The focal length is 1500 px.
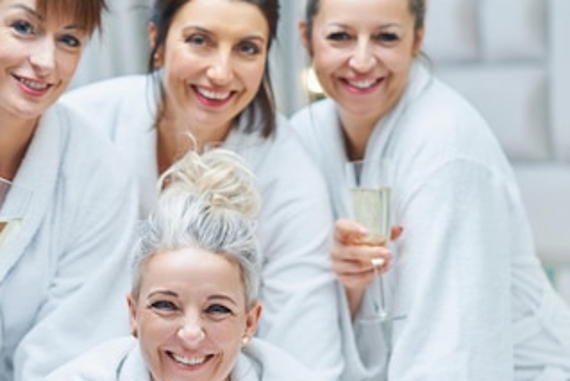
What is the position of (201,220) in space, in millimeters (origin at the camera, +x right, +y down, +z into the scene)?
(-124, 45, 2213)

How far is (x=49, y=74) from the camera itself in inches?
94.0

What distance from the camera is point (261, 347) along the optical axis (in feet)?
7.62

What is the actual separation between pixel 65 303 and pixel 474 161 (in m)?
0.73

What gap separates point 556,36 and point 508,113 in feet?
0.78

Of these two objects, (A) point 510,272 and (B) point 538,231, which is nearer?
(A) point 510,272

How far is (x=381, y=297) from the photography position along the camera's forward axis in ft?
8.30

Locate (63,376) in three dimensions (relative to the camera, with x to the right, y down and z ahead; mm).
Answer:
(-334, 280, 2239)

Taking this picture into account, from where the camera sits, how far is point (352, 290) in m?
2.60

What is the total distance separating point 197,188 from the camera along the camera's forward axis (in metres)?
2.29

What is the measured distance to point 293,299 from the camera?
8.34ft

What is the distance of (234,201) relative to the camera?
7.60 ft

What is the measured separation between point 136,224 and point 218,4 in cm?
40

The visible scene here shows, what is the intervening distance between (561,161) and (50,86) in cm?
179

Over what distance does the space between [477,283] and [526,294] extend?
19 cm

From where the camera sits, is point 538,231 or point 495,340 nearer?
point 495,340

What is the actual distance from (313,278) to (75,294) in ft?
1.34

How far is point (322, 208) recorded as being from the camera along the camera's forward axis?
265 centimetres

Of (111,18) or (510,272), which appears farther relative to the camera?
(111,18)

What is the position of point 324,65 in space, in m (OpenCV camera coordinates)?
(0.07, -0.22, 2.67)

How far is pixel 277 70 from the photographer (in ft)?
14.9
